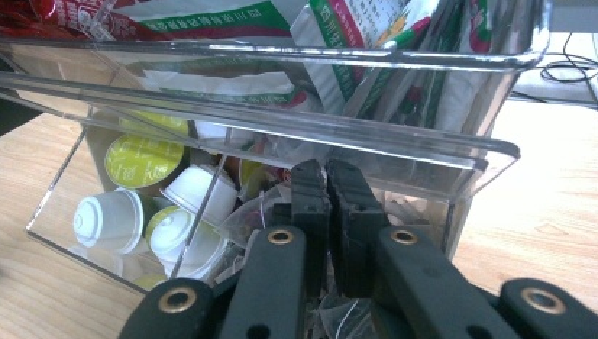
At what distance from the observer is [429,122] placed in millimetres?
119

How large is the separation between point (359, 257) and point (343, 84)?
0.212 feet

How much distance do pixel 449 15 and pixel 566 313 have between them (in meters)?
0.08

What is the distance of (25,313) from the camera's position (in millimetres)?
253

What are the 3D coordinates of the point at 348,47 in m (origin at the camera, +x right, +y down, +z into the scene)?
(0.016, -0.041, 0.105)

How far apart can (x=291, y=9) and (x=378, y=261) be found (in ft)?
0.27

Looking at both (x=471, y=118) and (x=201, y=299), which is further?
(x=471, y=118)

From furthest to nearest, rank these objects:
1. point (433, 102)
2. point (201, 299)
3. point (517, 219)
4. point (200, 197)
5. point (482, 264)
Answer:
point (517, 219) → point (482, 264) → point (200, 197) → point (433, 102) → point (201, 299)

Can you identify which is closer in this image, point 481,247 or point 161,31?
point 161,31

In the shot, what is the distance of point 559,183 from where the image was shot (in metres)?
0.29

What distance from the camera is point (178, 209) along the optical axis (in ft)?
0.69

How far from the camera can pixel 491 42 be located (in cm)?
8.0

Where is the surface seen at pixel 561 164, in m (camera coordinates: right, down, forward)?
(0.260, -0.005, 0.312)

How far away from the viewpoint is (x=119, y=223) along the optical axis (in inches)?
8.92

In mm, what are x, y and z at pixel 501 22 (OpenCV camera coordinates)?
(50, -36, 77)

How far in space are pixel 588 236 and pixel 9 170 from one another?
0.64m

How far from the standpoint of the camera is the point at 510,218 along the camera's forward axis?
0.27 meters

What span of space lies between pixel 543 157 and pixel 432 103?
0.29 meters

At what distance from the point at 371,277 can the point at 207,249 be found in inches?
6.07

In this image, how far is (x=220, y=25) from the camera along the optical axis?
0.11 m

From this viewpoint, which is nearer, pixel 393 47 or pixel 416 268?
pixel 416 268

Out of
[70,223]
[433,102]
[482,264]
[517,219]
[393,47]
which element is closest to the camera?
[393,47]

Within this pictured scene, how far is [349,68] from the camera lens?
0.11 m
